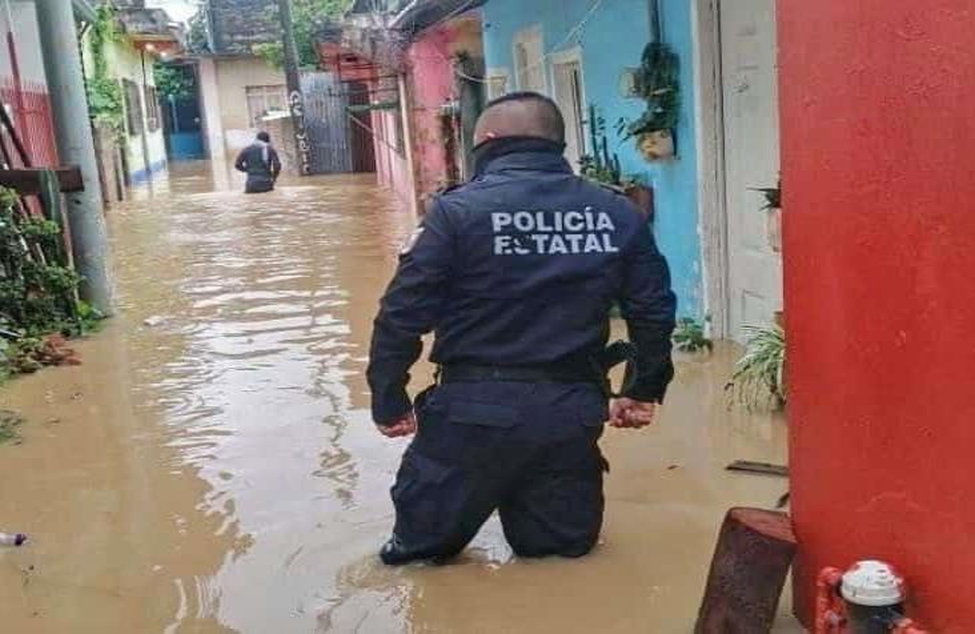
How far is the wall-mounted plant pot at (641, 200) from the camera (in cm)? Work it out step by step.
Edge pixels: (625, 187), (653, 220)
Physical size ≈ 28.8 cm
Size in pixels = √((653 − 625)² + (220 − 187)²) = 43 px
Focal length ≈ 1140 px
Distance = focal length × physical size / size in pixels = 1140 × 28.8 / 43 = 763.5 cm
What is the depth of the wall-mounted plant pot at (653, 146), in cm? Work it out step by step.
Edge pixels: (636, 146), (674, 146)
Physical size ≈ 23.5 cm
Size in pixels = 674 − 636 = 38 px
Distance = focal length × physical size / size in pixels = 1140 × 23.5 / 38 = 705.0 cm
